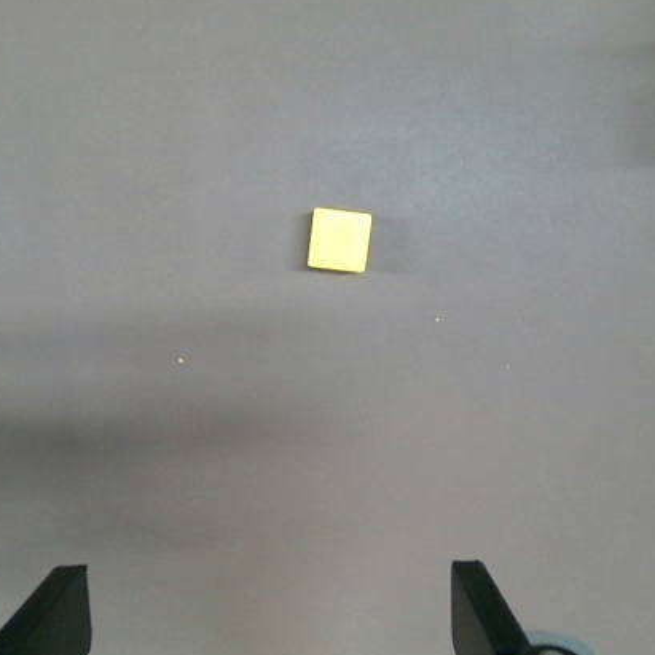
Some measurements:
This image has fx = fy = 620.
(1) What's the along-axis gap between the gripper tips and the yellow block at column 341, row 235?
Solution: 37.9 cm along the approach axis.
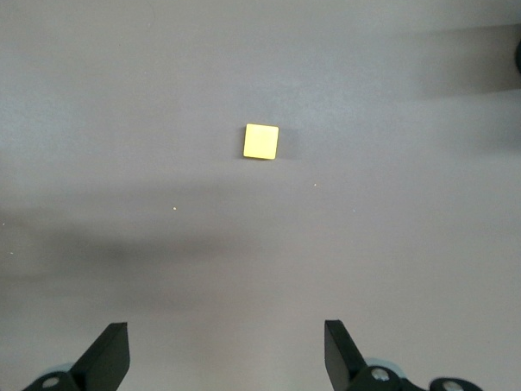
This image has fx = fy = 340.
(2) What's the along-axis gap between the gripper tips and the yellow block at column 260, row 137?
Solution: 37.0 cm along the approach axis.
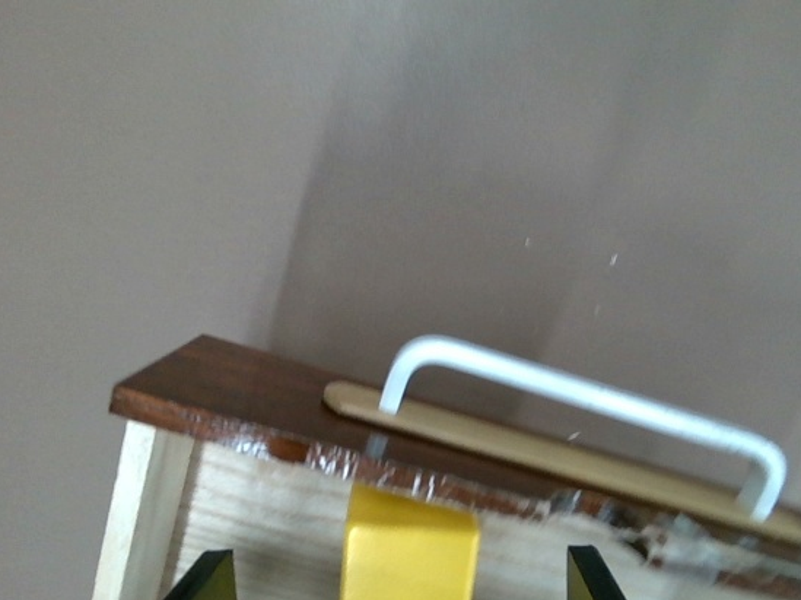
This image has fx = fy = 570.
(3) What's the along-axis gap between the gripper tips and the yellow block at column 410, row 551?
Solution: 3.8 cm along the approach axis.
